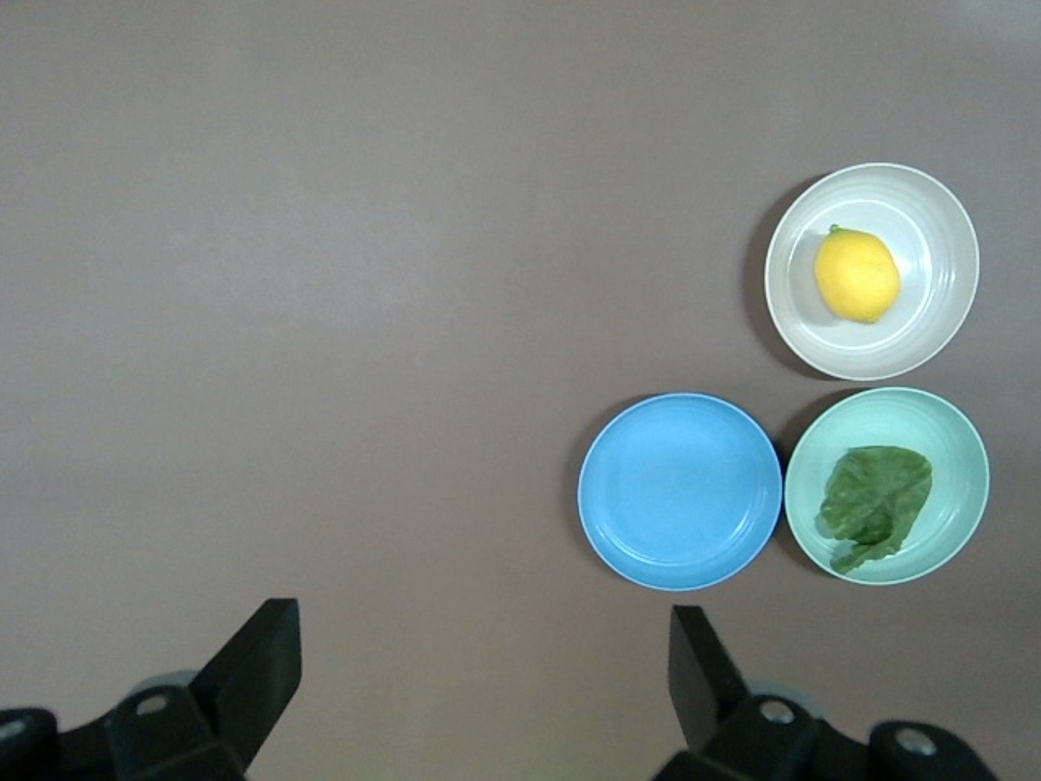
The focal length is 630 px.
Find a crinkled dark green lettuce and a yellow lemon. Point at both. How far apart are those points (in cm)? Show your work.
Crinkled dark green lettuce: pixel (875, 503), depth ≈ 61.8 cm
Yellow lemon: pixel (856, 274), depth ≈ 54.4 cm
Gap in the image plane ≈ 22.0 cm
Depth gap = 61.8 − 54.4 = 7.4 cm
Total distance = √(gap in the image plane² + depth gap²) = √(22.0² + 7.4²) = 23.2 cm
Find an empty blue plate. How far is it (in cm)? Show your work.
Location: (680, 490)
Edges: (578, 492), (781, 492)
Size in pixels = 781 − 578 = 203 px
True size ≈ 19.7 cm
Distance = focal length × true size ÷ size in pixels = 630 × 19.7 ÷ 203 = 61.1 cm
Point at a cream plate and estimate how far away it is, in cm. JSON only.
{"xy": [945, 326], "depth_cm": 58.7}
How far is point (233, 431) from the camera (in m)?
0.63
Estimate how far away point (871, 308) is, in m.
0.55
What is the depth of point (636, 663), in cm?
65.9
